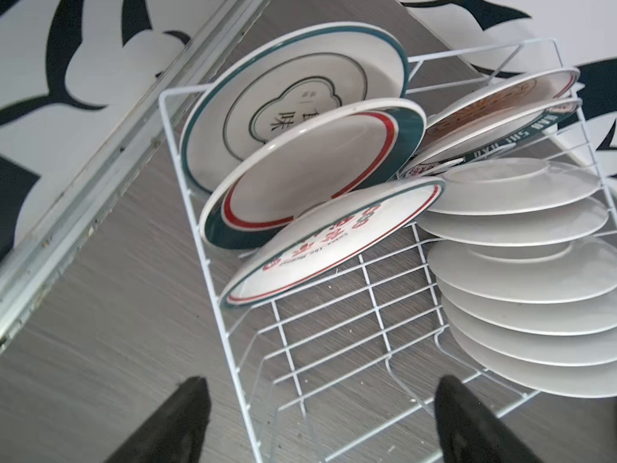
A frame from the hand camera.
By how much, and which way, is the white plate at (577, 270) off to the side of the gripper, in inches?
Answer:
In the left-right direction, the white plate at (577, 270) is displaced from the claw by 9.2 inches right.
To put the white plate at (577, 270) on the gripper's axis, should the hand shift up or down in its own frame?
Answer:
In the gripper frame, pointing straight at the white plate at (577, 270) requires the gripper to move down.
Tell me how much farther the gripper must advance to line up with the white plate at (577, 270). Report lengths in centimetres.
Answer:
In the gripper's forward direction, the gap from the tips to the white plate at (577, 270) measures 15.8 centimetres.
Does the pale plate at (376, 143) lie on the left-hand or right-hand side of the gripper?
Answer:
From the hand's current position, the pale plate at (376, 143) is to the right.
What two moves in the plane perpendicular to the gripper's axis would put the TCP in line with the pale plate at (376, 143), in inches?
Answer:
The in-plane displacement from the gripper axis to the pale plate at (376, 143) amounts to 2.1 inches right and 1.3 inches up.
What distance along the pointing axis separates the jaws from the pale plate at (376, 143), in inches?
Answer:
The along-axis distance from the fingertips to the pale plate at (376, 143) works out to 7.8 inches.
